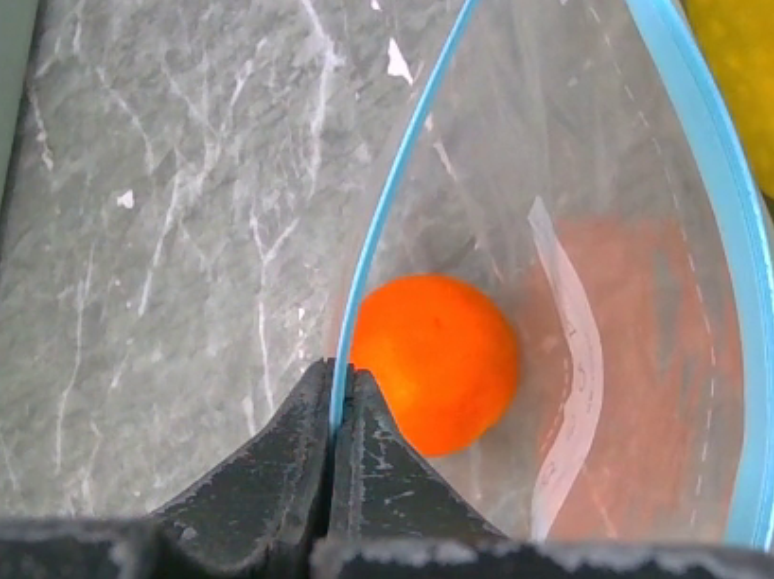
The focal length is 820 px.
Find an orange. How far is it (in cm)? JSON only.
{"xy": [432, 335], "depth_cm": 32.6}
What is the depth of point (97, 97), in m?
0.494
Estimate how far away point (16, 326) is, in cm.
49.4
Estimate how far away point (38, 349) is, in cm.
48.5
